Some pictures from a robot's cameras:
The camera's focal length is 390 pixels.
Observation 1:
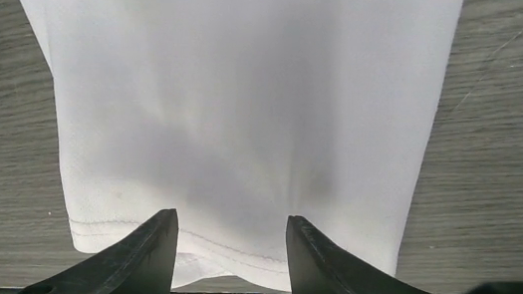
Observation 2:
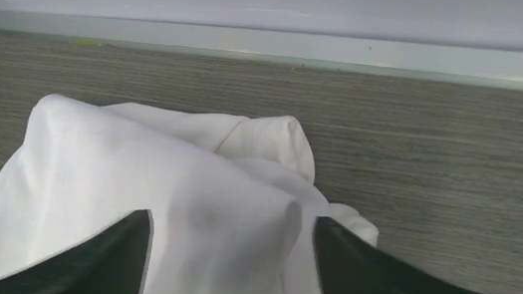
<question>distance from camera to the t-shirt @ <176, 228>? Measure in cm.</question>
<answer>Looking through the camera, the t-shirt @ <176, 228> is about 19.0 cm away.</answer>
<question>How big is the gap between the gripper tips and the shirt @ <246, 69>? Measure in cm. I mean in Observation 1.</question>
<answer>The distance separating the shirt @ <246, 69> from the fingertips is 6.0 cm.</answer>
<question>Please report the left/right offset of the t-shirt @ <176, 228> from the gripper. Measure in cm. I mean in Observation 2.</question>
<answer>To line the gripper up with the t-shirt @ <176, 228>, it needs to move 2.7 cm to the left.</answer>
